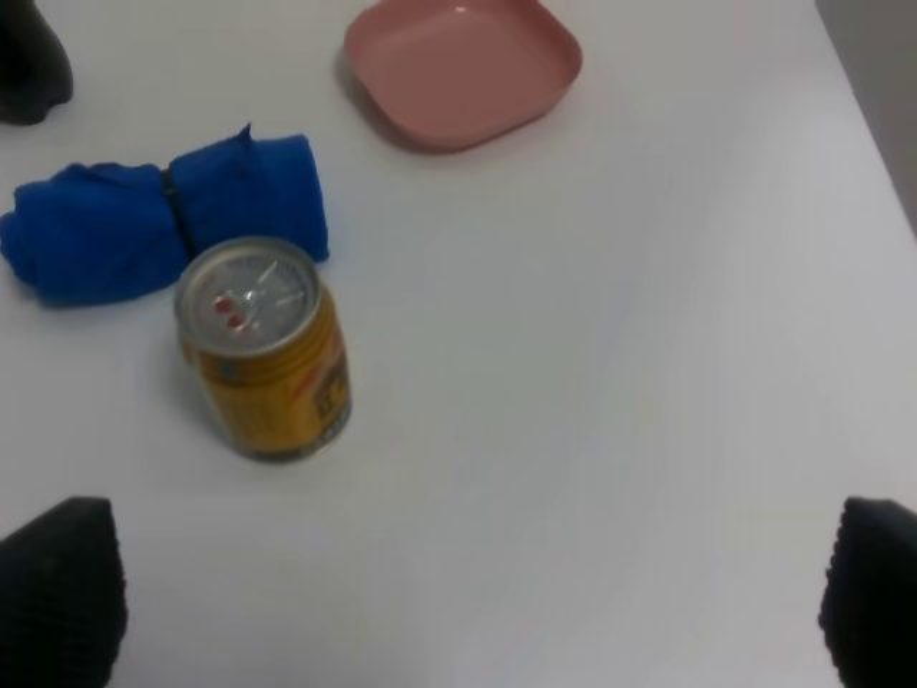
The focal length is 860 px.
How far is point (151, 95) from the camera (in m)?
0.565
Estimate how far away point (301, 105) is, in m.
0.559
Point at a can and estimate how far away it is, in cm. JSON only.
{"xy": [265, 350], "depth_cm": 34.4}
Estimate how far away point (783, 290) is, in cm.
46.9
